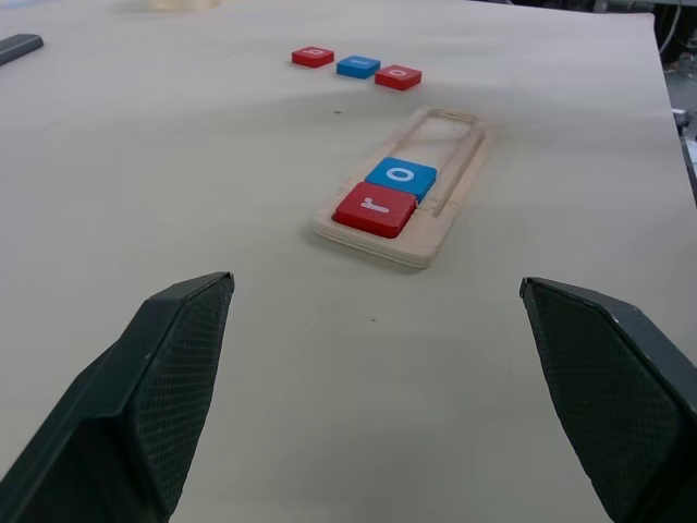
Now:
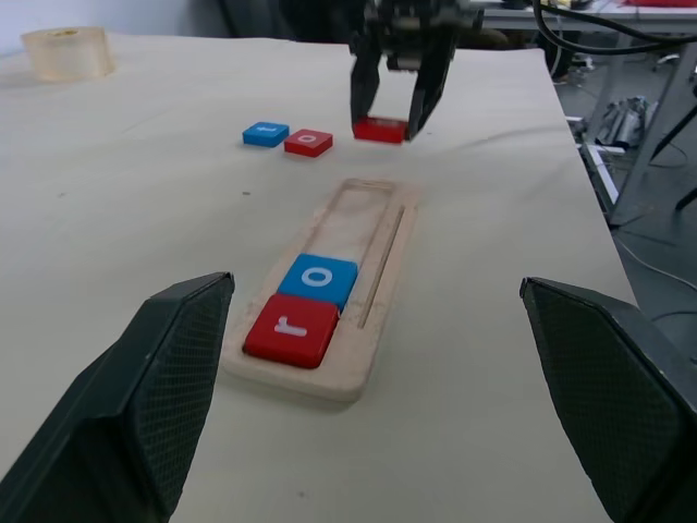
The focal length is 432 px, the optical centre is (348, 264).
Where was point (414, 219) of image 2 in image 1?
[493, 147]
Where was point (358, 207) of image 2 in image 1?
[441, 132]
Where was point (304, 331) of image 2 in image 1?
[386, 210]
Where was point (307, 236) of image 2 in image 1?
[392, 146]
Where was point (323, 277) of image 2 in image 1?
[406, 175]
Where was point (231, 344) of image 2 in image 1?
[323, 213]
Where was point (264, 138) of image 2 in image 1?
[356, 69]
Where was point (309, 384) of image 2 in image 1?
[387, 247]
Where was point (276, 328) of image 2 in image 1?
[362, 204]
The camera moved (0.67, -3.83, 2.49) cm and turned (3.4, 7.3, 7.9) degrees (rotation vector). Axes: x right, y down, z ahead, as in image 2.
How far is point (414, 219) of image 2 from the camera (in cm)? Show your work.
In image 1: (493, 147)
Lens distortion: small
Without the rotation = (493, 147) rotated by (-3.4, -7.3, -7.9) degrees = (418, 163)
Shift in y = 163 - 219 = -56 px
Pixels from centre = 163 - 264 = -101 px
Depth = (focal length * move down - pixels from centre * move ahead) / shift = (432 * (-3.83) - (-101) * 2.49) / (-56) = (-1654.56 - (-251.49)) / (-56) = -1403.07 / (-56) = 25.1 cm
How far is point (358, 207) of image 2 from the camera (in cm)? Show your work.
In image 1: (441, 132)
Lens distortion: small
Without the rotation = (441, 132) rotated by (-3.4, -7.3, -7.9) degrees = (367, 154)
Shift in y = 154 - 207 = -53 px
Pixels from centre = 154 - 264 = -110 px
Depth = (focal length * move down - pixels from centre * move ahead) / shift = (432 * (-3.83) - (-110) * 2.49) / (-53) = (-1654.56 - (-273.9)) / (-53) = -1380.66 / (-53) = 26.1 cm
